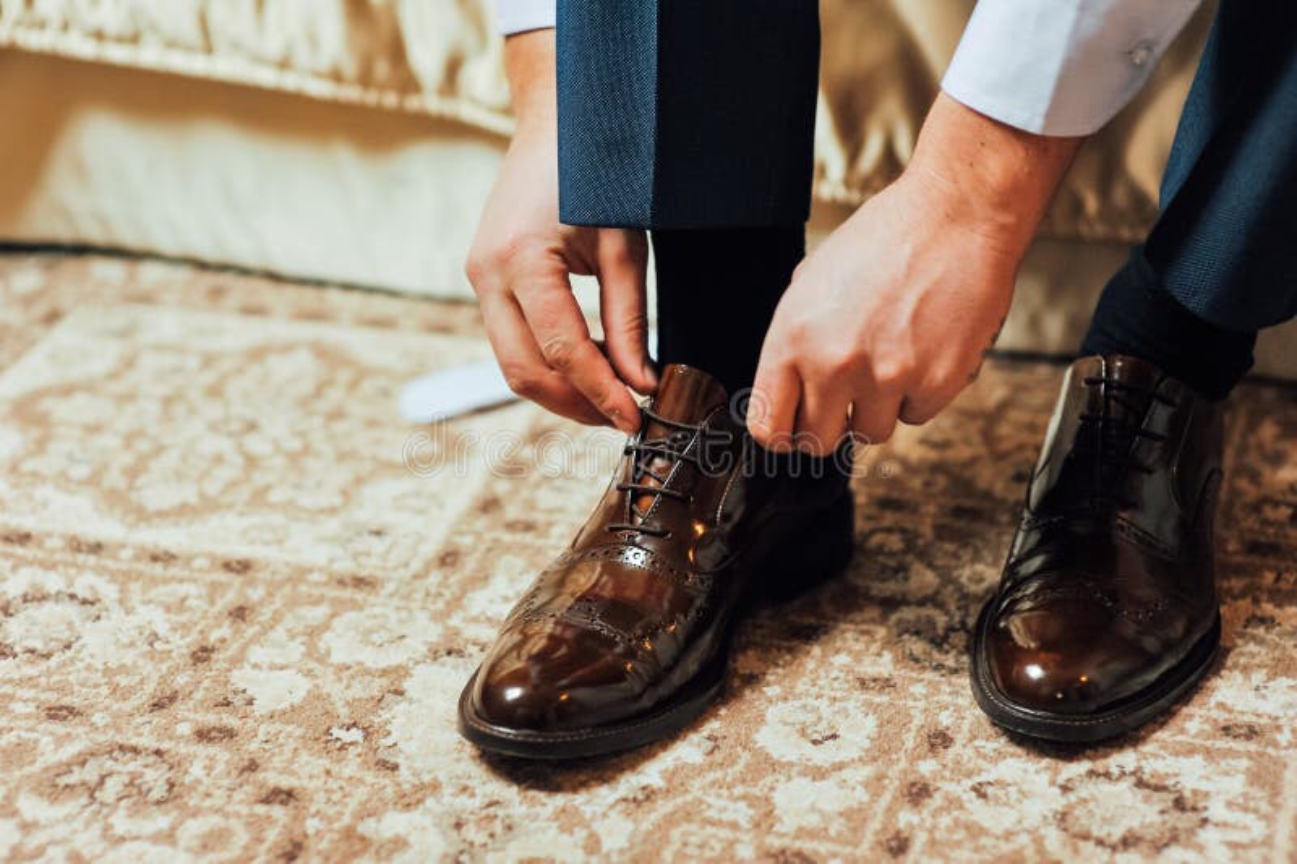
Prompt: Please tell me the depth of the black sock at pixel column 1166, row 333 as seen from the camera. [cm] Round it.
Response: 101 cm, roughly.

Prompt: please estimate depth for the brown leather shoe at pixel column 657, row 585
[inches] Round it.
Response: I'd say 37 in.

